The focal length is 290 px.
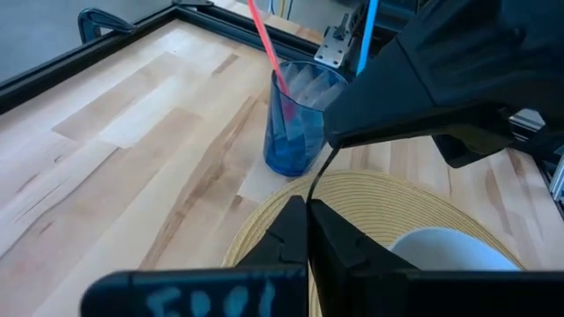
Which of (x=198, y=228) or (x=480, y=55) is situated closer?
(x=480, y=55)

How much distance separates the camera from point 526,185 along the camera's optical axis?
45.8 centimetres

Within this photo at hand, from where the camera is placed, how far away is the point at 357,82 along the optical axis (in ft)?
0.341

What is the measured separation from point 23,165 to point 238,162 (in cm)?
21.5

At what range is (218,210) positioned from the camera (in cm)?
30.0

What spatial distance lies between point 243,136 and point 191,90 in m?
0.116

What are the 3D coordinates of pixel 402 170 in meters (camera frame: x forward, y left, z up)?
(0.411, -0.170, -0.013)

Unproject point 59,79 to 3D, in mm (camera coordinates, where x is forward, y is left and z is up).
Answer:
(362, 289, 105)

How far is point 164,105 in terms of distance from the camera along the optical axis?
0.384 meters

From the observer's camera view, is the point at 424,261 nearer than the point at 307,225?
No

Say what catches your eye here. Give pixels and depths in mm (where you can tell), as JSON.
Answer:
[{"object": "red straw", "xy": [265, 40], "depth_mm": 263}, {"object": "blue straw", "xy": [366, 36]}]

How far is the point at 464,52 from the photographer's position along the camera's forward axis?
9.2 cm

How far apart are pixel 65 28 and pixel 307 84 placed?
242.2 centimetres

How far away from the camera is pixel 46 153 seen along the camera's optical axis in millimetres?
295

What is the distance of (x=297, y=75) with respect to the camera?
320 mm

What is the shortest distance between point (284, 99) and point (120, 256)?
8.05 inches

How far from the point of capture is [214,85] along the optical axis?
438mm

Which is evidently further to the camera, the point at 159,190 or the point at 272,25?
the point at 272,25
